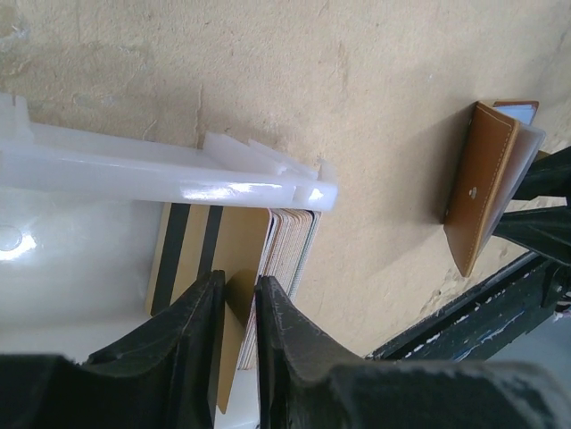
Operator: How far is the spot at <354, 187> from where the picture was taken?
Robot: About 260 mm from the camera.
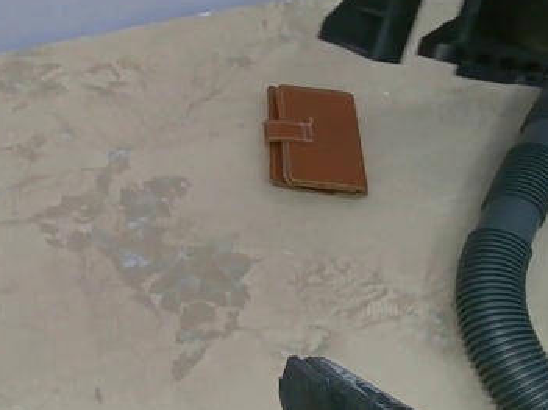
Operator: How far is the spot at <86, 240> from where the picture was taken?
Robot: About 494 mm from the camera.
